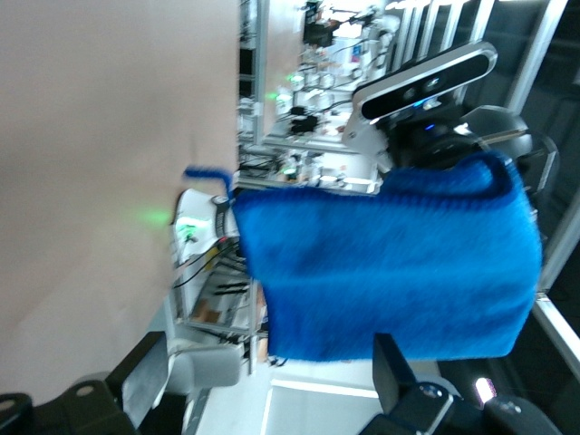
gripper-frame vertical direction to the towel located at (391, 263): up
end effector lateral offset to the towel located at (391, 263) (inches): right: 2.6
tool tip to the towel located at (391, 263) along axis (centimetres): 3.7
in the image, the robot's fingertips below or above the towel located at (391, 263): below
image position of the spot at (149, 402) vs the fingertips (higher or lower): lower
